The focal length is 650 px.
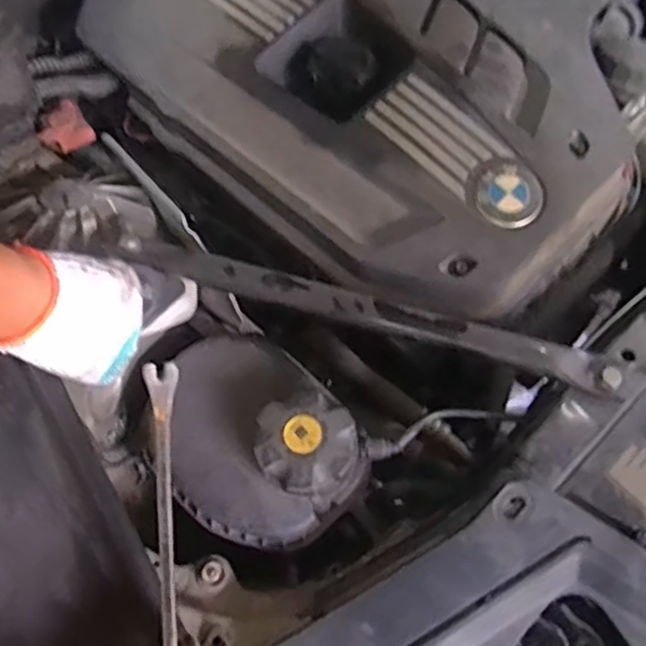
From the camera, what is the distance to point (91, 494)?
1.586ft

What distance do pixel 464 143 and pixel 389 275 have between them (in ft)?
0.501

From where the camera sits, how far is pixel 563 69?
2.207 ft

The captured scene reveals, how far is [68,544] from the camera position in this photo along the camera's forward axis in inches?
18.63

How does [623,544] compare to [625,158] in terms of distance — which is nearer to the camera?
[623,544]

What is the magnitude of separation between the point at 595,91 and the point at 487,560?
0.475 m

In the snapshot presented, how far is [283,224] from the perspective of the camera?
65.4cm

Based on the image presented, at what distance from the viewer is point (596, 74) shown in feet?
2.206

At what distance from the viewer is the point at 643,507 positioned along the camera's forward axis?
524mm

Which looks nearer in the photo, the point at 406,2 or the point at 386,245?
the point at 386,245

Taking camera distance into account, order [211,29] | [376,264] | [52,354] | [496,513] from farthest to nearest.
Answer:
[211,29] > [376,264] > [496,513] > [52,354]

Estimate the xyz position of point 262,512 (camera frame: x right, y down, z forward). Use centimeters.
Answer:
(-4.9, 15.2, 52.4)

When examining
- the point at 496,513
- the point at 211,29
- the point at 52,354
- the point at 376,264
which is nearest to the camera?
the point at 52,354

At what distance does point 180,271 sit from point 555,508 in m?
0.370

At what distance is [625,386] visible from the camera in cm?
56.7

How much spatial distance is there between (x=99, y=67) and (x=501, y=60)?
1.492 ft

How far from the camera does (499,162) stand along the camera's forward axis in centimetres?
62.9

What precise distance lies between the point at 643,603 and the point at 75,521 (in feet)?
1.438

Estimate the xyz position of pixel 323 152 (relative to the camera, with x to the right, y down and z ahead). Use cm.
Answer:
(0.0, -17.0, 65.0)

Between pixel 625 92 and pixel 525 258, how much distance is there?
249 mm

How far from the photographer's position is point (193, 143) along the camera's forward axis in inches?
27.17

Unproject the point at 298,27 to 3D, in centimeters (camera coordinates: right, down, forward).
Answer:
(-2.6, -31.3, 69.0)

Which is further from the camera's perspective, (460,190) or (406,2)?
(406,2)
